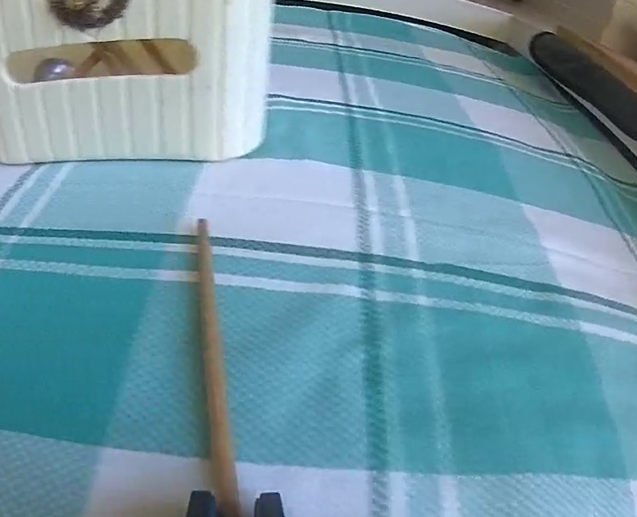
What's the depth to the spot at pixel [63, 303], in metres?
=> About 0.162 metres.
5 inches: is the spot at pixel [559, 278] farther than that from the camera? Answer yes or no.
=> yes
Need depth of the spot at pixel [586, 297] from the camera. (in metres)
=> 0.217 metres from the camera.
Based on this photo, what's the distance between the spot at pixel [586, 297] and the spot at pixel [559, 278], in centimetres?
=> 1.7 centimetres or so.
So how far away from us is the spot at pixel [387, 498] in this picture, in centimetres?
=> Approximately 12.6 centimetres.
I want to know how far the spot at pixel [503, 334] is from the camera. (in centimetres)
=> The depth is 18.6 centimetres.
